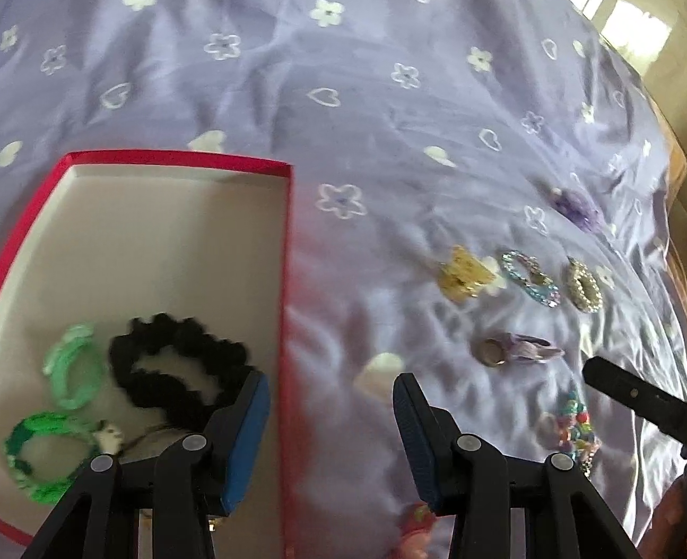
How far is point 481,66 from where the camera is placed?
0.400 metres

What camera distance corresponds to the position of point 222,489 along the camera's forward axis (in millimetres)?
61

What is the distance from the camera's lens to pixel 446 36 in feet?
1.223

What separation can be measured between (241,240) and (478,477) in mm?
211

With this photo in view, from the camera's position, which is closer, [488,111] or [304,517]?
[304,517]

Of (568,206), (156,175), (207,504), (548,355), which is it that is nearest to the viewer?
(207,504)

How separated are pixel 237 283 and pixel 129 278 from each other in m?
0.076

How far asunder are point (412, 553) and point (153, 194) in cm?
30.5

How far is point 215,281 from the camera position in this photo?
20.5 centimetres

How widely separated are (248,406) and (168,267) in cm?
14.8

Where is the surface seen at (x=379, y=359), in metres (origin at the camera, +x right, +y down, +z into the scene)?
(0.023, 0.051, 0.203)

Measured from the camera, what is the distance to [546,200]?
393 millimetres

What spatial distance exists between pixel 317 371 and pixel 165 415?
0.298ft

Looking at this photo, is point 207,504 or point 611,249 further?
point 611,249

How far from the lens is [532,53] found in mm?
371

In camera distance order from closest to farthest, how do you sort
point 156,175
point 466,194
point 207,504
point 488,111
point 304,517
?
point 207,504 → point 304,517 → point 156,175 → point 466,194 → point 488,111

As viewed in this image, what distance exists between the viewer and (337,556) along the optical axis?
0.403 feet

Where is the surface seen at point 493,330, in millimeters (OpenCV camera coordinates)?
(120, 39, 239)

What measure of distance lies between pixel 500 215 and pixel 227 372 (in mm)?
305

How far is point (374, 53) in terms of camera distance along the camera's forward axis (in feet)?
1.202

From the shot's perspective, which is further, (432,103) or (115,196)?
(432,103)

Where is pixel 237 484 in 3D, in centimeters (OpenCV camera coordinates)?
(-2.6, 5.1, 6.7)

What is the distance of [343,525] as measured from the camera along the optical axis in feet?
0.437
